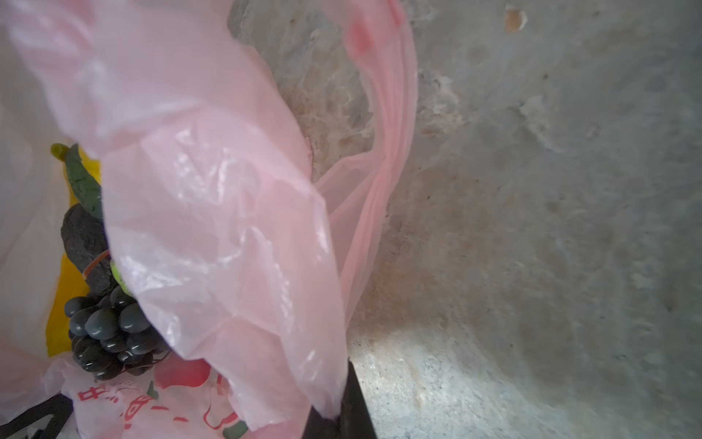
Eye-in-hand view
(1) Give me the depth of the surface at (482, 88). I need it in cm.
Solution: I'd estimate 11.0 centimetres.
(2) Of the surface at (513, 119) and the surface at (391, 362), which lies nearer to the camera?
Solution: That's the surface at (513, 119).
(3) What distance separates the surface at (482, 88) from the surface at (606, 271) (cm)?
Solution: Roughly 8.4 centimetres.
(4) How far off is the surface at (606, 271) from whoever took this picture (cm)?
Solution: 9.2 centimetres.
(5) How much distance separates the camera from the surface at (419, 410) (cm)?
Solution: Depth: 12.5 centimetres.
